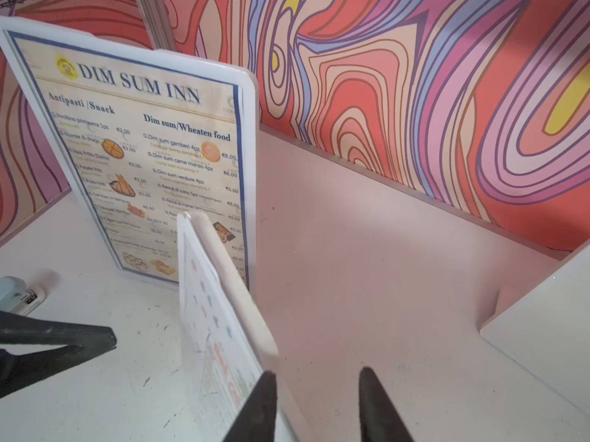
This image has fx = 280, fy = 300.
<question>The small menu at (146, 123): how far in front of the fingers, along the direction the hand points?</question>
<answer>20.6 cm</answer>
<question>The small menu at (146, 123) — how much sideways and how much up or down to line up?</question>
<answer>left 16.5 cm, up 5.4 cm</answer>
